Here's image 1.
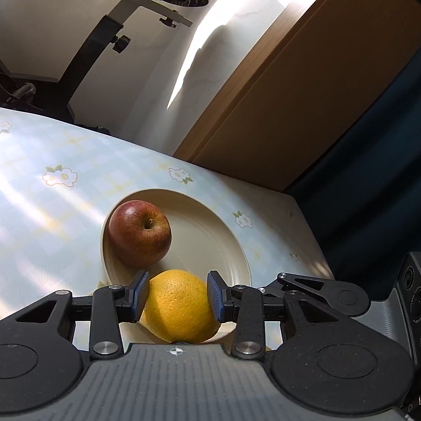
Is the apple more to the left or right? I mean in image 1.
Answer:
left
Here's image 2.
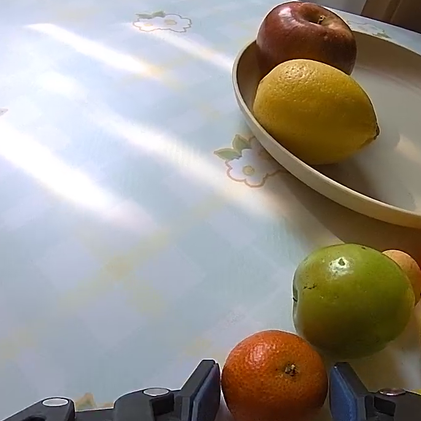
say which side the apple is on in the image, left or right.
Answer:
right
